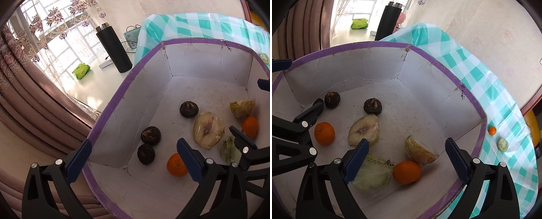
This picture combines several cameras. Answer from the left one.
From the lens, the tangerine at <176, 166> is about 13 centimeters away.
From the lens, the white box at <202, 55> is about 19 centimeters away.
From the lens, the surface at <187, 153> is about 8 centimeters away.
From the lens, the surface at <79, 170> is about 7 centimeters away.
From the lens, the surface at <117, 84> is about 36 centimeters away.
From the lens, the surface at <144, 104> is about 22 centimeters away.
